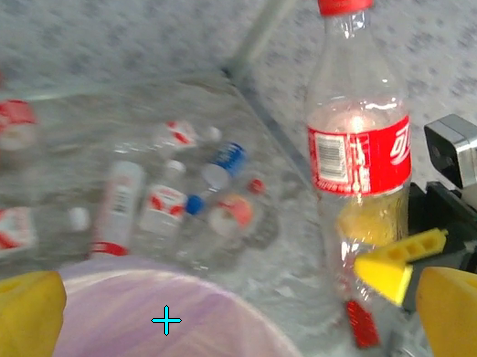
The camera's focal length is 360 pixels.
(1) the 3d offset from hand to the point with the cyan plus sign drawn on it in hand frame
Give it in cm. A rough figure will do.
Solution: left by 5 centimeters; down by 15 centimeters; forward by 11 centimeters
